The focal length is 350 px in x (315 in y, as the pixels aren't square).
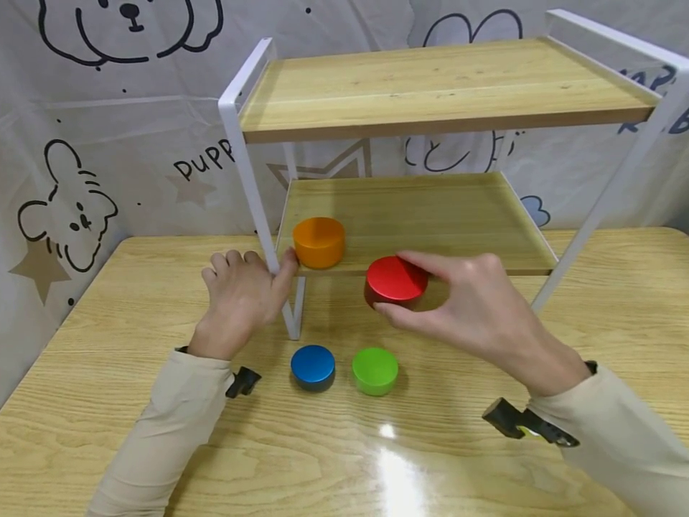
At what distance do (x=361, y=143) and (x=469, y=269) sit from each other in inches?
13.11

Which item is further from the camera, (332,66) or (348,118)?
(332,66)

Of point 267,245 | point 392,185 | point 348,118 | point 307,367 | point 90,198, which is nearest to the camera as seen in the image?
point 348,118

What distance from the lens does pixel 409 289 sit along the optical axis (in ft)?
1.043

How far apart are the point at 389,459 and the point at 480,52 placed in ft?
1.533

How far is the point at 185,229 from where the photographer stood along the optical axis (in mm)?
659

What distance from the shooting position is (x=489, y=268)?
0.275 metres

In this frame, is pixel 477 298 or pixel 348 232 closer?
pixel 477 298

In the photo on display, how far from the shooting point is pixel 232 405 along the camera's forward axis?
1.390 feet

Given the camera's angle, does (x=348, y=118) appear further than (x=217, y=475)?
No

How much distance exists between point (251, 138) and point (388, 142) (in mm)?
324

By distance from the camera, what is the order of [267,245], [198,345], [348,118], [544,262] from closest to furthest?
[348,118] → [198,345] → [267,245] → [544,262]

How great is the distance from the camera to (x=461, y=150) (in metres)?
0.566

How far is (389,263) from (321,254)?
72mm

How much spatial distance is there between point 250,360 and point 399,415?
20.0 centimetres

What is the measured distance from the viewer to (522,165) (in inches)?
23.00

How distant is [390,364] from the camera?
0.423 meters

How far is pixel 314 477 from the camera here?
369mm

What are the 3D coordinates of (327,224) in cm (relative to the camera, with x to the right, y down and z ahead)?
(-1.8, -4.0, 37.1)

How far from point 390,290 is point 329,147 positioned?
31.2 centimetres

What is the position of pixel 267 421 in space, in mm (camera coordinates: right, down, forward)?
(-91, 213, 408)

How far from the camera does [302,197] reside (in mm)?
479

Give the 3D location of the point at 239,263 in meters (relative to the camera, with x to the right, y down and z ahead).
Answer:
(-0.115, 0.007, 0.377)
